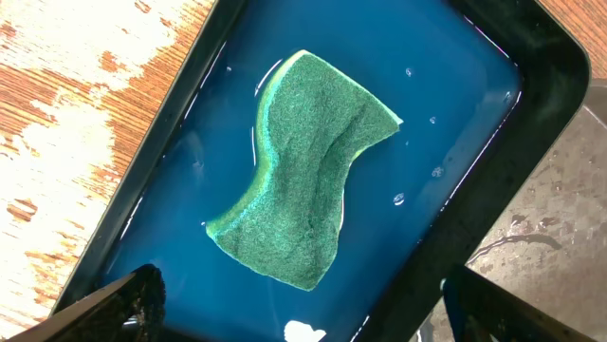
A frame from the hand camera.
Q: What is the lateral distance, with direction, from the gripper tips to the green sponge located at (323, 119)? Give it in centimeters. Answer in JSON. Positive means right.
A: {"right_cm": 1.1}
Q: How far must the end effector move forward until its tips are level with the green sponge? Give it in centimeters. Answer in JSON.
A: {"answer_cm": 7.9}
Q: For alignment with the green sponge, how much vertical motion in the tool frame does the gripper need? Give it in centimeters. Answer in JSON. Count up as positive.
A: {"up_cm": 2.8}
